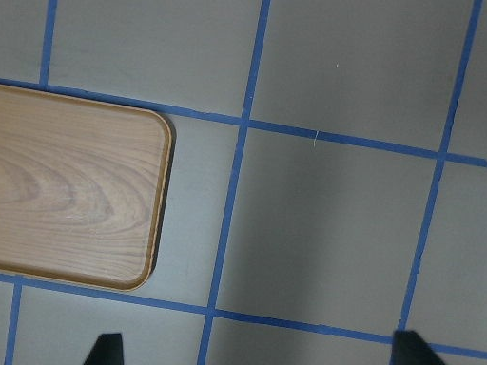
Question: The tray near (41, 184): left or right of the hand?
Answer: left

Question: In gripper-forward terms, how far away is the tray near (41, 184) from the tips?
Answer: around 37.5 cm

